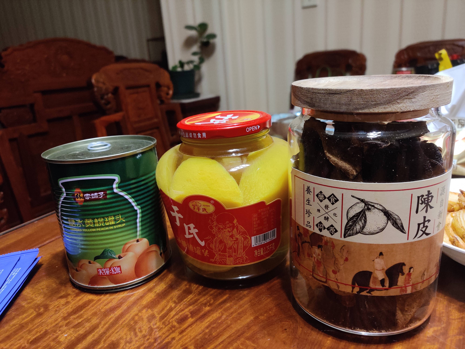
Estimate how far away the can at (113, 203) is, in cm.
35.8
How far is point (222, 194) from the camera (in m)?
0.287
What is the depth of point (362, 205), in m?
0.218
